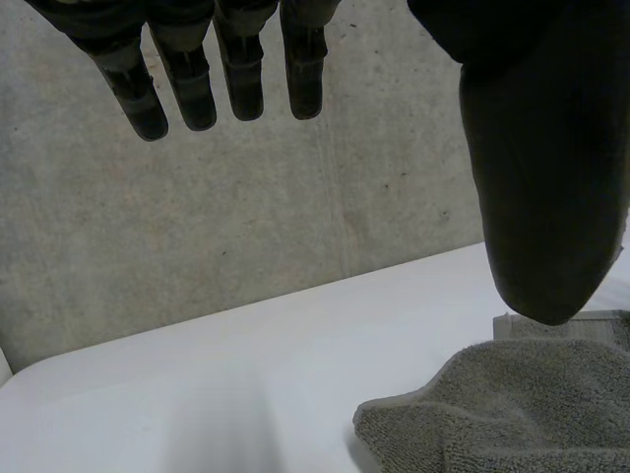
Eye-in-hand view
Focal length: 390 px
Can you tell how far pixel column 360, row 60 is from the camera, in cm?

64.5

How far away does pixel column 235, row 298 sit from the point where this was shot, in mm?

676

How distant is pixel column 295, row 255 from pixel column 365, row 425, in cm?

41.4

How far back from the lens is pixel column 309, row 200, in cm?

67.4

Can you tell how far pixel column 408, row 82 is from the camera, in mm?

674

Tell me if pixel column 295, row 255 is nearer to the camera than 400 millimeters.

no

